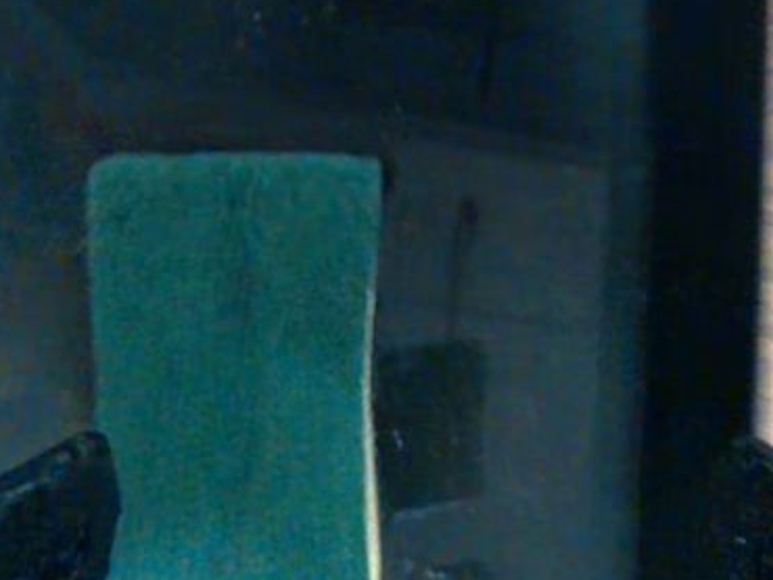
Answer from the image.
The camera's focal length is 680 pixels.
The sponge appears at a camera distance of 5.1 inches.
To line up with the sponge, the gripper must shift left.
